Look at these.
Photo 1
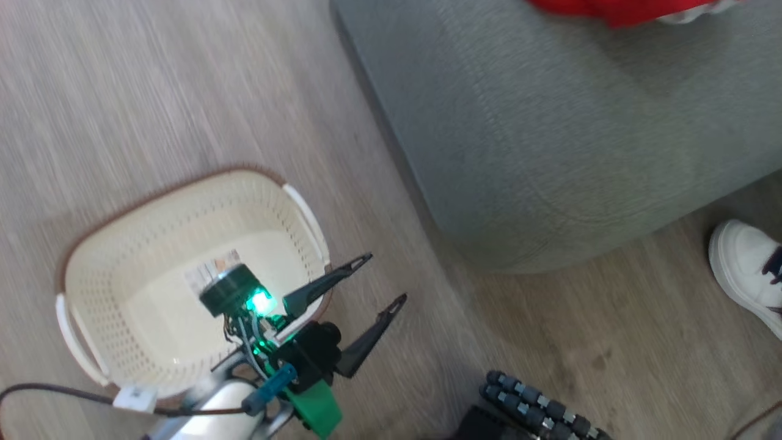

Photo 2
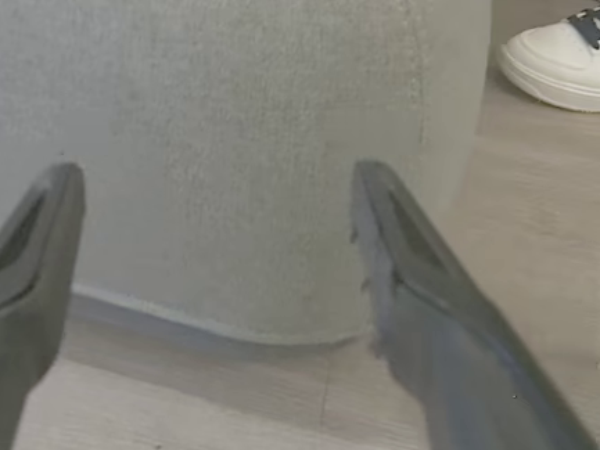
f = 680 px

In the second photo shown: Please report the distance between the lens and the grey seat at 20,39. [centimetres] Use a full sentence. Measured from the camera, the grey seat at 20,39 is 28.7 cm away.
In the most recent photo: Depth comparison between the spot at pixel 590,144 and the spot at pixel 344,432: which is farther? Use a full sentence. For the spot at pixel 590,144 versus the spot at pixel 344,432, the deeper object is the spot at pixel 590,144.
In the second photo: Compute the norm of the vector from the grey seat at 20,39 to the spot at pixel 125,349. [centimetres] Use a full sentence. Measured point to point, the grey seat at 20,39 and the spot at pixel 125,349 are 29.5 cm apart.
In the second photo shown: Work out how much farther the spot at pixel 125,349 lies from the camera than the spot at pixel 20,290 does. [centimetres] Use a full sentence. The additional distance from the camera to the spot at pixel 125,349, beyond the spot at pixel 20,290, is 44.2 cm.
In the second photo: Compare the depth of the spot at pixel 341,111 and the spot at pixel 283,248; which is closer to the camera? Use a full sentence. In the comparison between the spot at pixel 341,111 and the spot at pixel 283,248, the closer to the camera is the spot at pixel 341,111.
